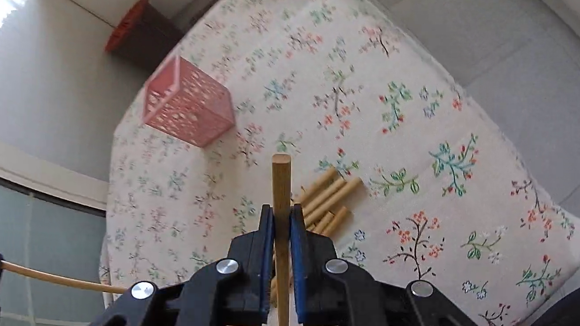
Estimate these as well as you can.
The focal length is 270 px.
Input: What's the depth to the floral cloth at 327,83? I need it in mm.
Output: Around 296 millimeters.
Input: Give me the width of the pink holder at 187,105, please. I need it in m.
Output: About 0.09 meters.
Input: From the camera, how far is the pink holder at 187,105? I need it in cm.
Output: The pink holder at 187,105 sits about 30 centimeters away.
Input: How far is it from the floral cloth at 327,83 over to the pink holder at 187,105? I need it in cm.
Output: Around 16 centimeters, point to point.
